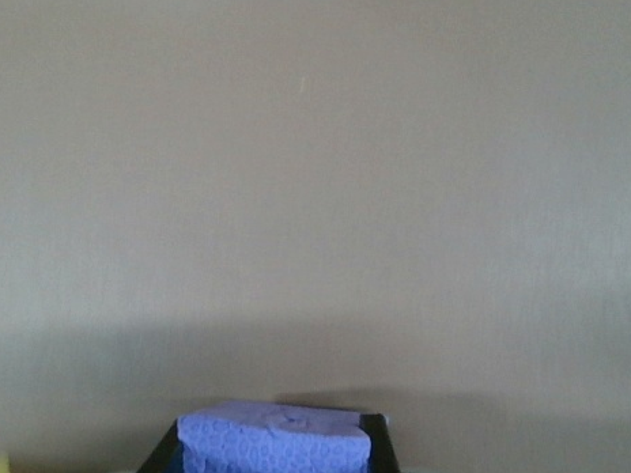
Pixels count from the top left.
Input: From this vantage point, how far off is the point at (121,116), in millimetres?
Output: 247 millimetres
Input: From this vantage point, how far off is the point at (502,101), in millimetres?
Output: 219 millimetres
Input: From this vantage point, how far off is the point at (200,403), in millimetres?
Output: 222 millimetres
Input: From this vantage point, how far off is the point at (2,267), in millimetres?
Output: 247 millimetres
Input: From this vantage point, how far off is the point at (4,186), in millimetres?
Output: 253 millimetres
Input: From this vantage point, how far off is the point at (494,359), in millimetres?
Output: 206 millimetres
